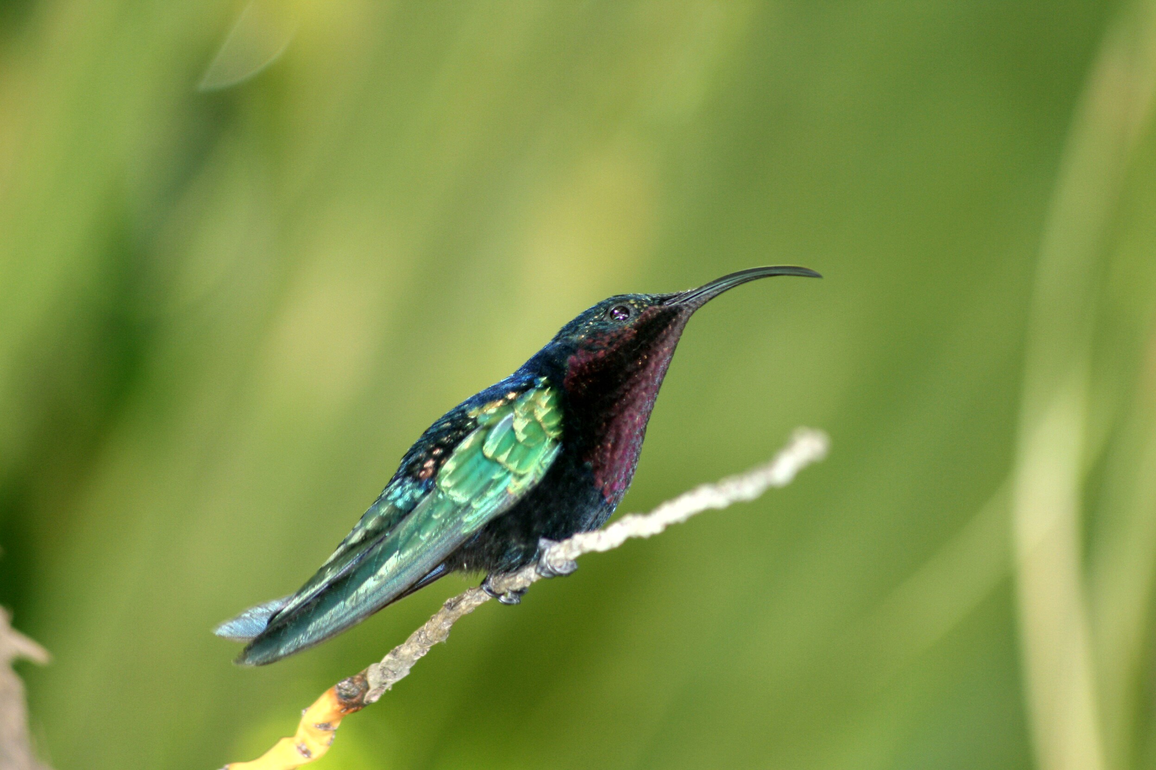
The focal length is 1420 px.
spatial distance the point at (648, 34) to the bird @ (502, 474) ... 128mm
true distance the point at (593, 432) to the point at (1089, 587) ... 115mm
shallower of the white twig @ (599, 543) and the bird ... the white twig
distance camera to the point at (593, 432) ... 268mm
